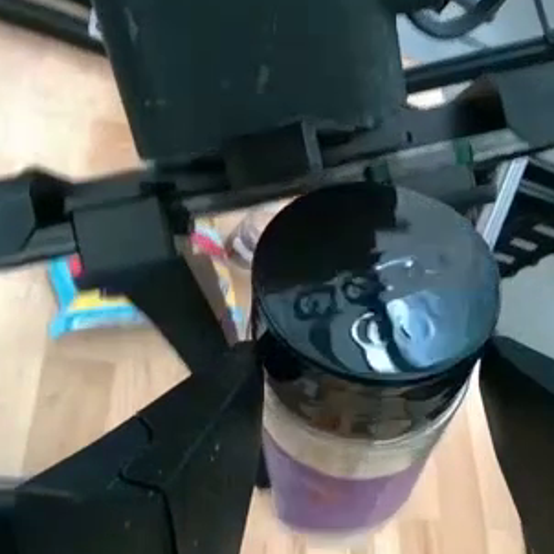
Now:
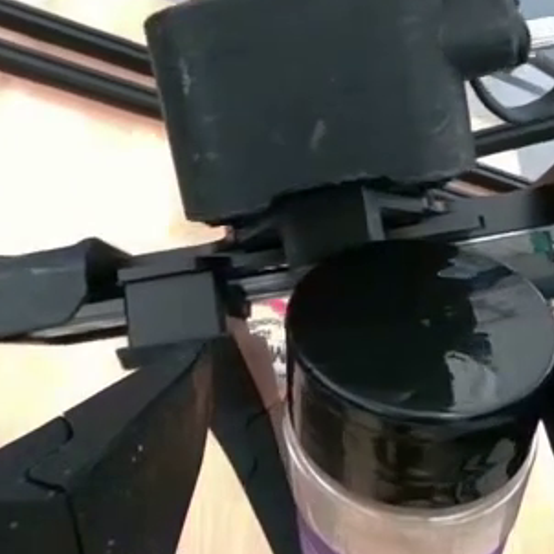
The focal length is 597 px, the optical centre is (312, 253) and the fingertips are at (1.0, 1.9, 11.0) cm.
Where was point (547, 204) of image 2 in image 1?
[468, 118]
